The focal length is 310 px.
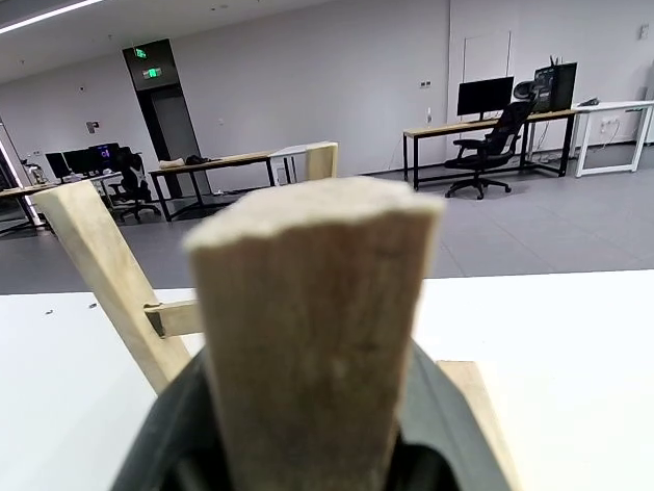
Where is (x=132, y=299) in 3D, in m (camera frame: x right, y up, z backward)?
(-0.117, -0.032, -0.187)

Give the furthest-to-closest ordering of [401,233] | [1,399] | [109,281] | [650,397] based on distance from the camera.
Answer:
[1,399], [650,397], [109,281], [401,233]

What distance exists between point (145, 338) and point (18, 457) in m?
0.233

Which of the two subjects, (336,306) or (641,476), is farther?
(641,476)

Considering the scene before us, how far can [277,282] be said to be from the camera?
0.046m

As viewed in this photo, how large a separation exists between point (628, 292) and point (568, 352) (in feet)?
0.433

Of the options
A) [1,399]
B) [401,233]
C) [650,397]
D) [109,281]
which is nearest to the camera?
[401,233]

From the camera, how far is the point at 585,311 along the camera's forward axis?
1.091 feet

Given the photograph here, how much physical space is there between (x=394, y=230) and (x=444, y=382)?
0.045m

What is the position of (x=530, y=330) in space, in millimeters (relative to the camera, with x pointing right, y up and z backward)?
(208, -87, -321)

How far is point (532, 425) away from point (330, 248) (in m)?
0.279

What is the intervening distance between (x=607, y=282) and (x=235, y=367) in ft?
1.531

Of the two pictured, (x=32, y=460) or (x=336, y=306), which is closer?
(x=336, y=306)

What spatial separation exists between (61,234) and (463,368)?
0.290 meters

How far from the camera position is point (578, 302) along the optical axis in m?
0.347

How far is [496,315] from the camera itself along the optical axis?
0.346 m

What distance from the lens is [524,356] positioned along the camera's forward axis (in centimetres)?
29.2

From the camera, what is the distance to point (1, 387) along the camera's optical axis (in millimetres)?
348

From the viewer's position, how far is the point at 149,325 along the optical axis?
0.624 ft

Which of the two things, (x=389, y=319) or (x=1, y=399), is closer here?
(x=389, y=319)

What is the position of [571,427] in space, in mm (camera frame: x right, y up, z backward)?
(183, -135, -229)

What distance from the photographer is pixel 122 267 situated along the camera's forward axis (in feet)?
0.611

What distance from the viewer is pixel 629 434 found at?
217mm
